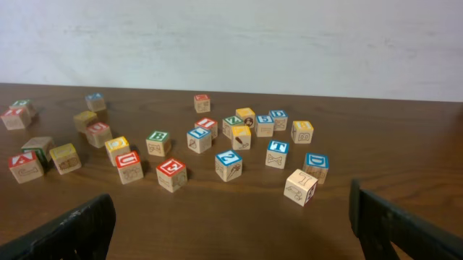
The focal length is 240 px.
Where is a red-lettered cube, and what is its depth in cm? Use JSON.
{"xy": [171, 170], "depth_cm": 31.4}
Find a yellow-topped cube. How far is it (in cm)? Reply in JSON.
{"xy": [240, 131], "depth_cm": 39.9}
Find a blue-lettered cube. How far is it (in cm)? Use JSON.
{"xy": [278, 147], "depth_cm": 36.1}
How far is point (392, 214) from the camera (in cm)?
7.2
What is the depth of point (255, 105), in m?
0.56
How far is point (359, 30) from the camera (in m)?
0.53
